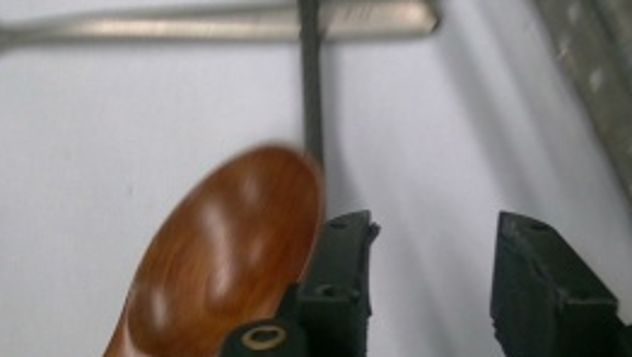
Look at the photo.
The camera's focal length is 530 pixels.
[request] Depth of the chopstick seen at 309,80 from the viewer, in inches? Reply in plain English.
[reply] The estimated depth of the chopstick seen at 309,80 from the camera is 6 inches.
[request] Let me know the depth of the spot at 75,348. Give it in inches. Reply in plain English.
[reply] The spot at 75,348 has a depth from the camera of 6 inches.
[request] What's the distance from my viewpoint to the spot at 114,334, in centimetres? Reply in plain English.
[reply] From the viewpoint of this photo, the spot at 114,334 is 14 centimetres away.
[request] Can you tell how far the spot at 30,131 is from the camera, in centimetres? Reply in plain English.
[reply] From the viewpoint of this photo, the spot at 30,131 is 16 centimetres away.
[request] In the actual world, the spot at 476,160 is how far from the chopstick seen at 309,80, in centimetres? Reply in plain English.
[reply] The distance of the spot at 476,160 from the chopstick seen at 309,80 is about 5 centimetres.
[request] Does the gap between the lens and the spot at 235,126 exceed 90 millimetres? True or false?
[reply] True
